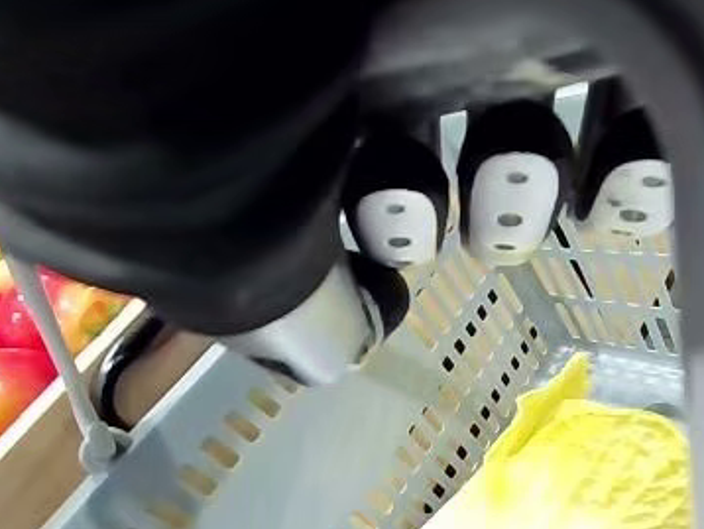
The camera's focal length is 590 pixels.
The distance between the lens and the spot at pixel (695, 443) is 6.2 centimetres.
Straight-line distance, the spot at pixel (260, 170) to the spot at pixel (264, 270): 1.4 centimetres.
Ranking the spot at pixel (636, 508) and the spot at pixel (264, 270) by depth, the farther comes out as the spot at pixel (636, 508).
